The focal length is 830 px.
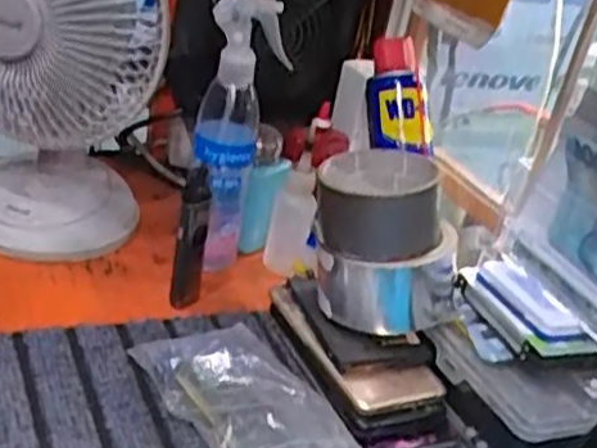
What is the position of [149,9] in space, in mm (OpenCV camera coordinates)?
(-117, -168, 650)

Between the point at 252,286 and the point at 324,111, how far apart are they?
19.5 cm

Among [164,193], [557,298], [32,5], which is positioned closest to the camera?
[557,298]

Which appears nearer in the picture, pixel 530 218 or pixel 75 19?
pixel 530 218

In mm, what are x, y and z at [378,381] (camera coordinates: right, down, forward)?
(53, 105, 556)

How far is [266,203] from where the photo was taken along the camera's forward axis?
0.735m

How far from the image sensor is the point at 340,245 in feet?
1.817

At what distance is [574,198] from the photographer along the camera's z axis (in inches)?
21.33

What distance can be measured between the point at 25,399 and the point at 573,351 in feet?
1.136

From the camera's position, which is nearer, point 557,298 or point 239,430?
point 239,430

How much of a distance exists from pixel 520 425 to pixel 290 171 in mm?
299

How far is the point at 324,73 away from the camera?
0.832 metres

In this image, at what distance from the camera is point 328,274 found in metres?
0.594

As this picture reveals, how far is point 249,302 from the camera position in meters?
0.668

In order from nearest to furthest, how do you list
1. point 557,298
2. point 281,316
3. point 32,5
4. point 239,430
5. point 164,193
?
point 239,430 < point 557,298 < point 281,316 < point 32,5 < point 164,193

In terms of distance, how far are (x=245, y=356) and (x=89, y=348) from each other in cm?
11.3

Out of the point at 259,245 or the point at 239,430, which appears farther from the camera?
the point at 259,245

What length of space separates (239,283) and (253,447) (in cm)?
23.3

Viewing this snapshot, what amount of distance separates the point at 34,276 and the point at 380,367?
0.296 meters

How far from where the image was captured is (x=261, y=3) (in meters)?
0.631

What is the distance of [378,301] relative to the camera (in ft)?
1.879

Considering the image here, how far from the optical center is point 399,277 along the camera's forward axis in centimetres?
55.8

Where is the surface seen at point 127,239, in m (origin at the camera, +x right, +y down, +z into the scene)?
(-0.152, 0.014, 0.736)
